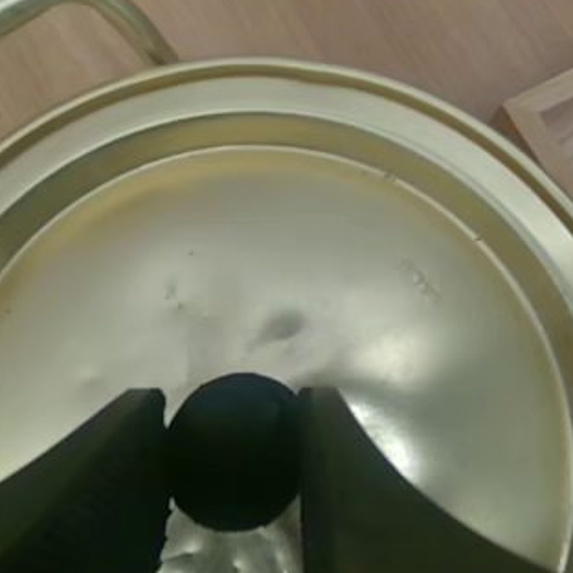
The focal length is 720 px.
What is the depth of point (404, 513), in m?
0.075
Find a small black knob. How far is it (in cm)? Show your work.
Pixel: (235, 458)
Edges: (233, 375), (233, 531)
Apparent size = 531 - 375 = 156 px
Actual size ≈ 2.6 cm
Depth = focal length × actual size / apparent size = 720 × 2.6 / 156 = 12.0 cm
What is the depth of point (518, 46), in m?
0.242
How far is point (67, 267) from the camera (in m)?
0.156
